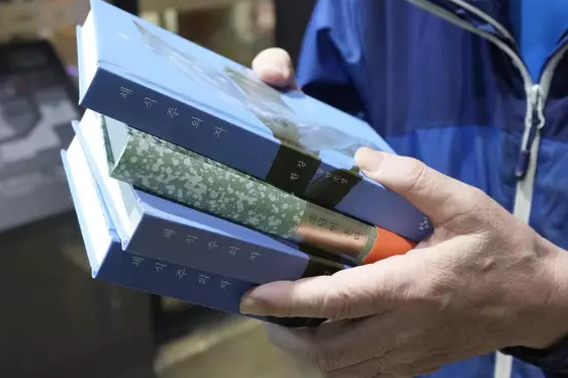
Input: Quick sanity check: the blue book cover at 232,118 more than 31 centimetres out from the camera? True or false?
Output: True.
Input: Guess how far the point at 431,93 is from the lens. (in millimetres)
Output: Maybe 730 millimetres.
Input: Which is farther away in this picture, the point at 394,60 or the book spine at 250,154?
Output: The point at 394,60 lies farther out.
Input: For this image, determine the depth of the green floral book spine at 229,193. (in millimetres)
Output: Roughly 538 millimetres.
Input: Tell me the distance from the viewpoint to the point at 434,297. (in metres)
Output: 0.583 metres or so.
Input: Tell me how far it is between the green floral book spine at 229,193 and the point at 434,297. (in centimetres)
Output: ~13.5 centimetres
